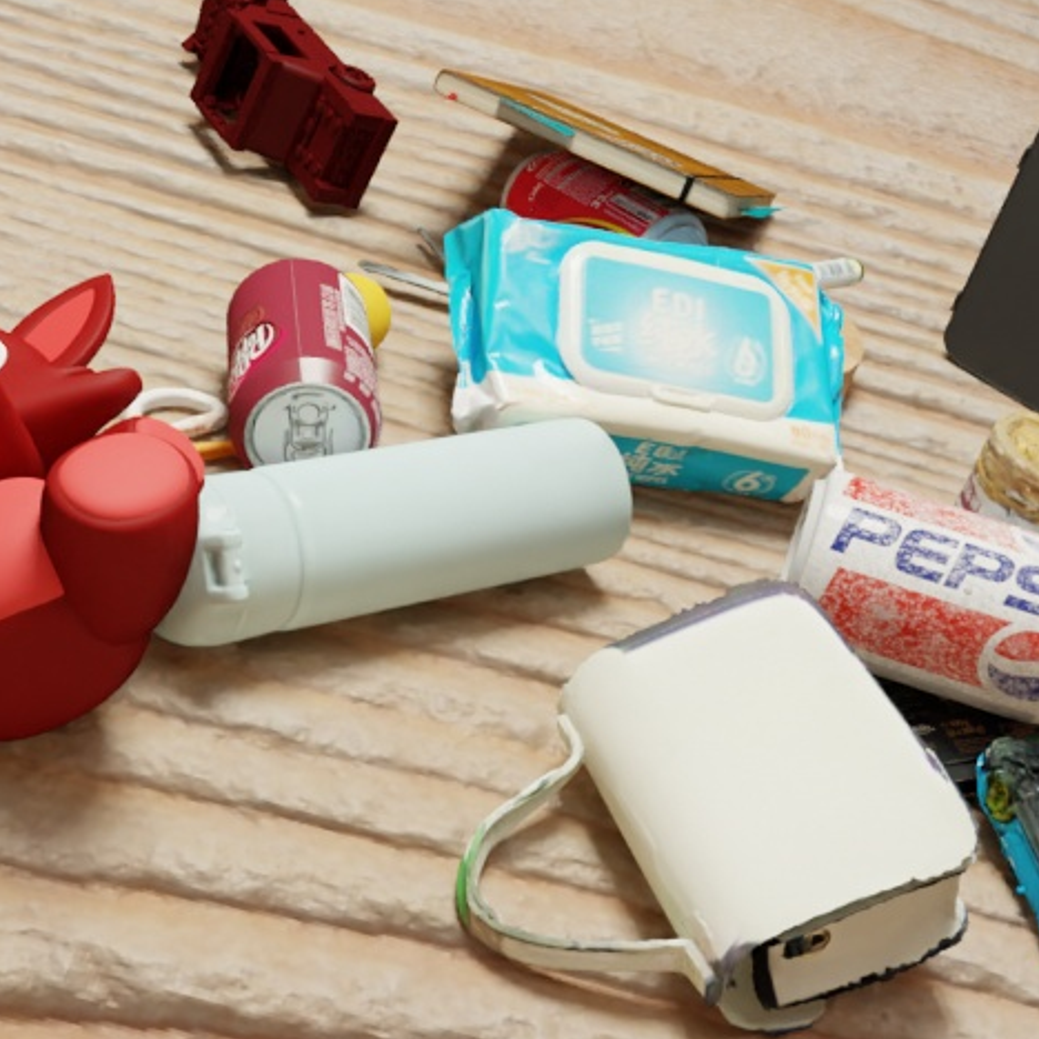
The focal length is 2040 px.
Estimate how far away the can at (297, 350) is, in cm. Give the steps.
Edges: (301, 258), (301, 460)
Actual span parallel to the image plane ≈ 8.8 cm
Apparent span = 460 - 258 = 202 px
Depth = focal length · actual span / apparent span = 2040 · 8.8 / 202 = 88.9 cm
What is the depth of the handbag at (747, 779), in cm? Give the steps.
Edges: (467, 844), (978, 844)
Actual span parallel to the image plane ≈ 18.7 cm
Apparent span = 978 - 467 = 511 px
Depth = focal length · actual span / apparent span = 2040 · 18.7 / 511 = 74.7 cm
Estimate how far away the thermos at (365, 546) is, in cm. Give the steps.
Edges: (188, 570), (629, 480)
Actual span parallel to the image plane ≈ 18.2 cm
Apparent span = √((629 - 188)² + (570 - 480)²) = 450 px
Depth = focal length · actual span / apparent span = 2040 · 18.2 / 450 = 82.5 cm
